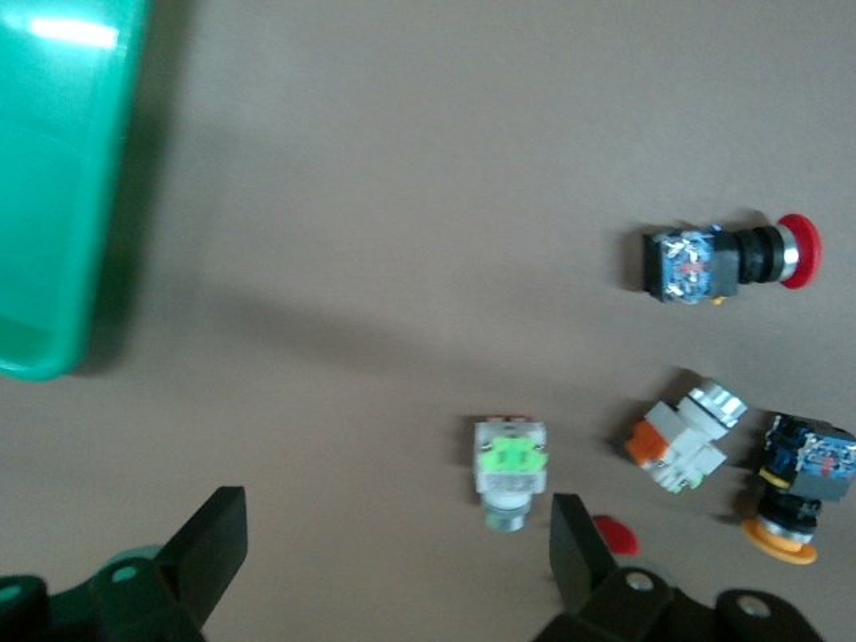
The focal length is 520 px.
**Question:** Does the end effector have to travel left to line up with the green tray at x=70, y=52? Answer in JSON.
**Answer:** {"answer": true}

